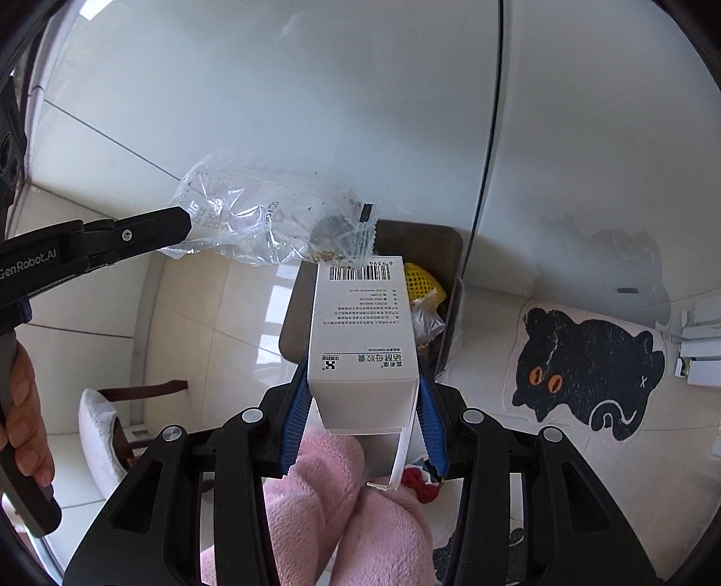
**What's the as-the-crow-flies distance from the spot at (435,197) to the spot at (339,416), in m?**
~0.205 metres.

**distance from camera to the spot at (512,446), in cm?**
~6.3 centimetres.

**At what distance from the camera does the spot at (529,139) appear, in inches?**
~4.9 inches.

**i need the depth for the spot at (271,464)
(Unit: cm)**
~6.1 centimetres.

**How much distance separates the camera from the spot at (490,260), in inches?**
~14.6 inches.

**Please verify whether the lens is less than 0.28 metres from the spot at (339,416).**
Yes.

